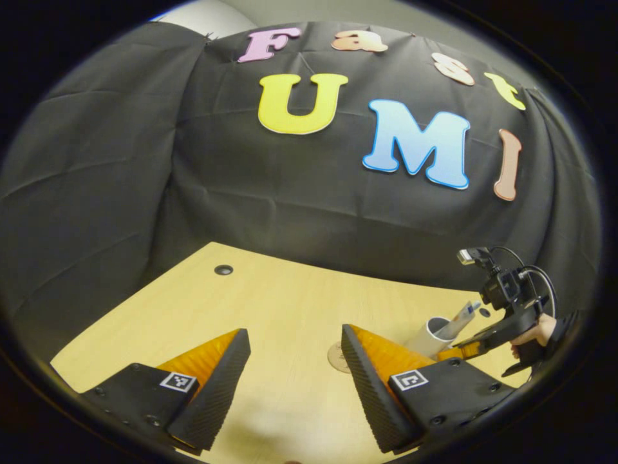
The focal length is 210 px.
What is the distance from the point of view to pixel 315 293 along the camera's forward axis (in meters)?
0.540

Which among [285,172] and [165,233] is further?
[165,233]

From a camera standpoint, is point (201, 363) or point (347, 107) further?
point (347, 107)

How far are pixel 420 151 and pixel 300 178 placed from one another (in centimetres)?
46.8

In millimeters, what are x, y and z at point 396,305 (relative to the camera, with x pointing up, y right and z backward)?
(-242, 260, -522)

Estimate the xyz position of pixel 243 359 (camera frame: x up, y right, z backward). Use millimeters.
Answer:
(-104, -45, -113)

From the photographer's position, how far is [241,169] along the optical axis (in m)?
0.738

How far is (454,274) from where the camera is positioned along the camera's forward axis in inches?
26.91

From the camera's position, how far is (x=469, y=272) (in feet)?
2.178

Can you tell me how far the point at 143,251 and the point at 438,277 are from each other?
127.0cm

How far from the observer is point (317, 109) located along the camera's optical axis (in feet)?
2.093

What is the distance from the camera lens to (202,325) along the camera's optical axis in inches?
13.11

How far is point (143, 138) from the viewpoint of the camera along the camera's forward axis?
53.8 centimetres

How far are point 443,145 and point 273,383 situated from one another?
3.007 ft

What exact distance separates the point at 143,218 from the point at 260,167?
56.1 centimetres

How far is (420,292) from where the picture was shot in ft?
2.030

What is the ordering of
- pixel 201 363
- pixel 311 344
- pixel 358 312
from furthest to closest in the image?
1. pixel 358 312
2. pixel 311 344
3. pixel 201 363

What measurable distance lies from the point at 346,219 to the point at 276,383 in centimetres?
62.2

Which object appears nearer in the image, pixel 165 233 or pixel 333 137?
pixel 333 137

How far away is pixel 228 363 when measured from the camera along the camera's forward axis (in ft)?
0.289

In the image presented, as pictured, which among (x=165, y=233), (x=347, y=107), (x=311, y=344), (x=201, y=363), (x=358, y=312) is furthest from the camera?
(x=165, y=233)

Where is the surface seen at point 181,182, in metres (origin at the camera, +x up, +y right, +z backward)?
(0.268, -0.590, -0.789)

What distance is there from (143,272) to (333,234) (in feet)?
2.829
